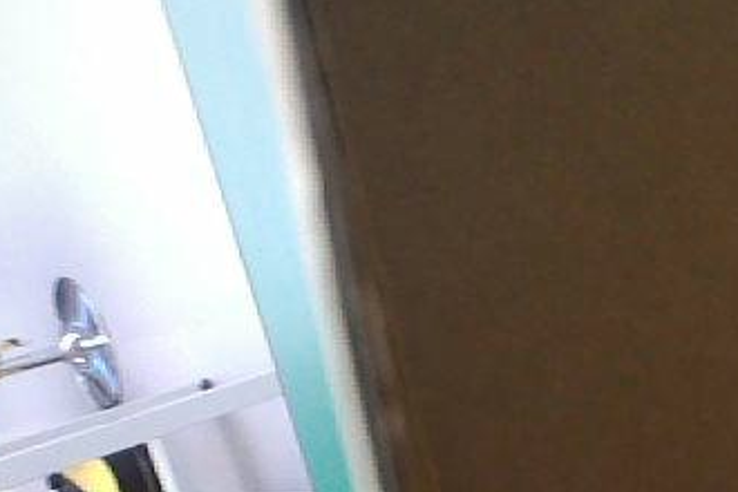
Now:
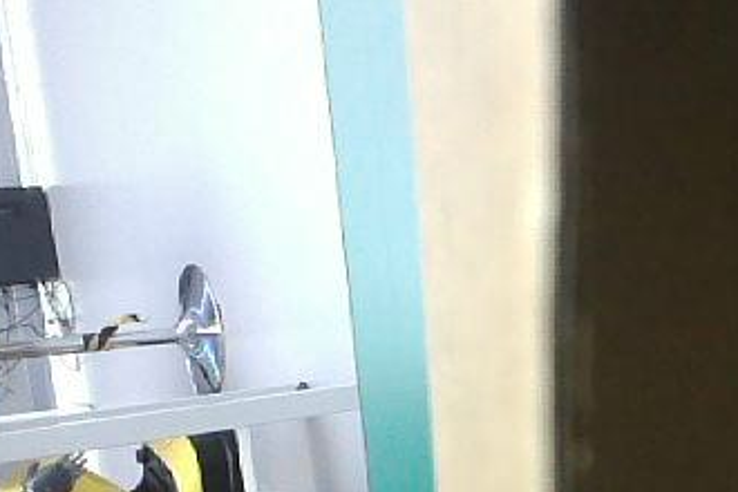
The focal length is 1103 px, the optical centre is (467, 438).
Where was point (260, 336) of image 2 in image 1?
[150, 339]
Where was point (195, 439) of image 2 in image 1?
[108, 459]
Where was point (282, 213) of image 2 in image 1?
[150, 209]
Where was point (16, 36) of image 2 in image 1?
out of view
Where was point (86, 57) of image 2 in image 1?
out of view
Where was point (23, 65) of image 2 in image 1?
out of view
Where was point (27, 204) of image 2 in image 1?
out of view
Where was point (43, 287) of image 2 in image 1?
out of view
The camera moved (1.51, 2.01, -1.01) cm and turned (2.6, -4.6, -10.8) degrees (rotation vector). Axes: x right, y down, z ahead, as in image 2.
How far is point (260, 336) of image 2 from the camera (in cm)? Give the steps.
Match in image 1: (150, 339)
Lens distortion: small
With the camera's turn undone = (150, 339) rotated by (-2.6, 4.6, 10.8) degrees = (263, 342)
Parallax in y = 342 - 336 = 6 px, too small to triangulate
Depth ≈ 298.2 cm
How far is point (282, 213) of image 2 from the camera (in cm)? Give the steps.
Match in image 1: (150, 209)
Lens distortion: small
With the camera's turn undone = (150, 209) rotated by (-2.6, 4.6, 10.8) degrees = (288, 219)
Parallax in x = 288 - 282 = 6 px, too small to triangulate
Depth ≈ 274.5 cm
